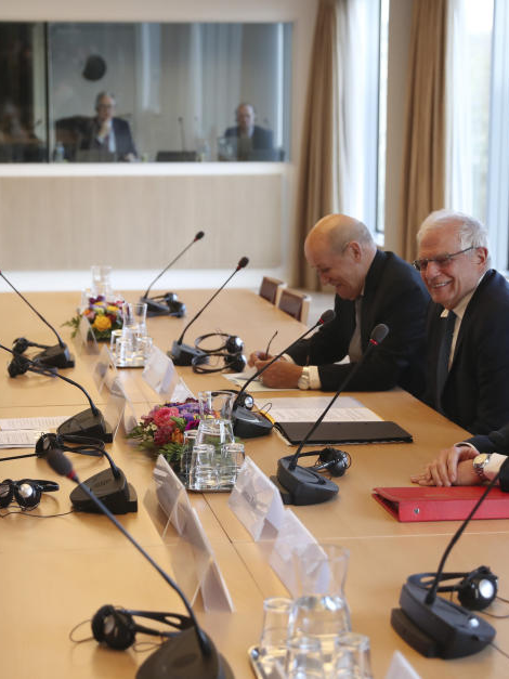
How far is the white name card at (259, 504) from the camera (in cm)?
211.9
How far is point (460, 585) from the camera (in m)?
1.731
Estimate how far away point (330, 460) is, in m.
2.510
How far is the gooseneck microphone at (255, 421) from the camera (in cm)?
287.3
